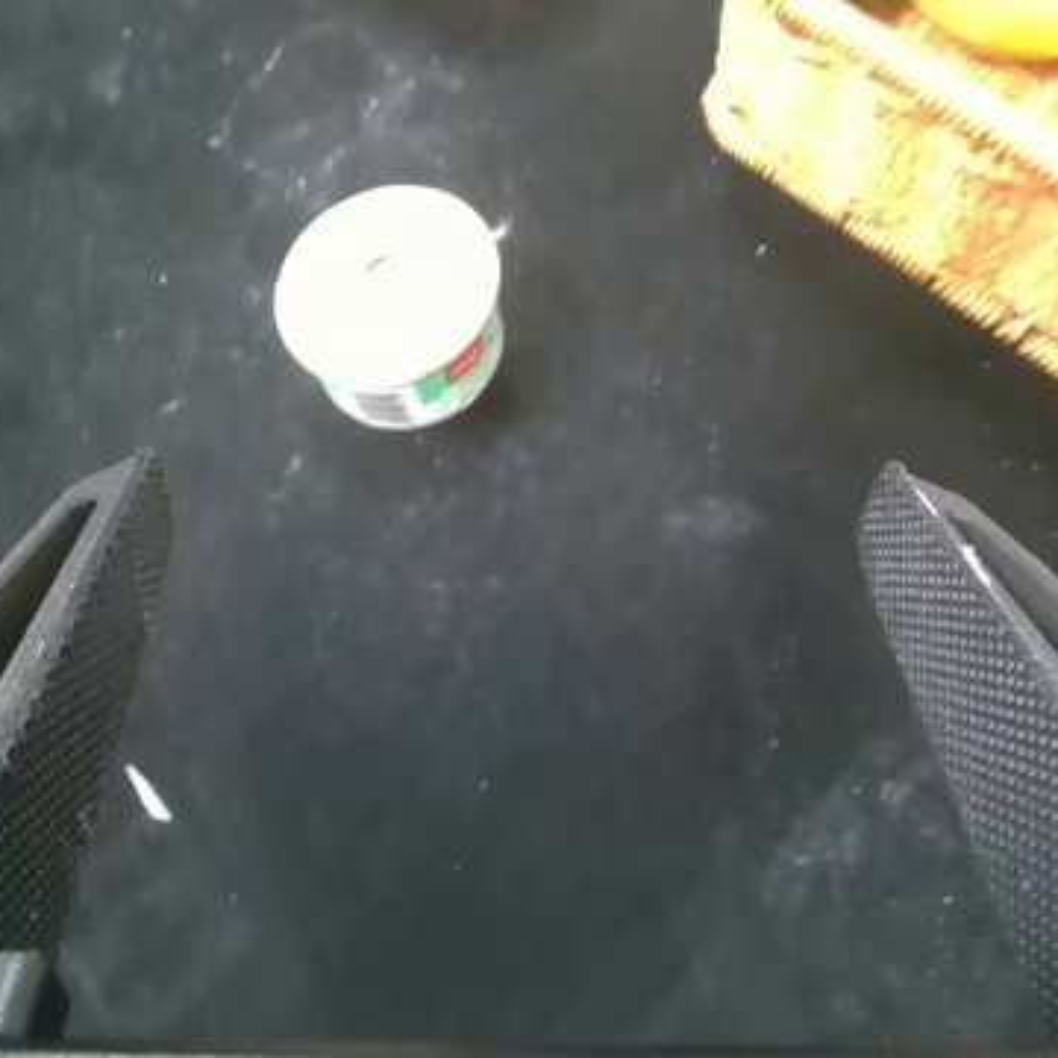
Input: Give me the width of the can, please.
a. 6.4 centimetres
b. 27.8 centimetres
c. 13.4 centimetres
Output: a
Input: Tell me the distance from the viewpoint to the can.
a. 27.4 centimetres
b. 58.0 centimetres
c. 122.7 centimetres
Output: a
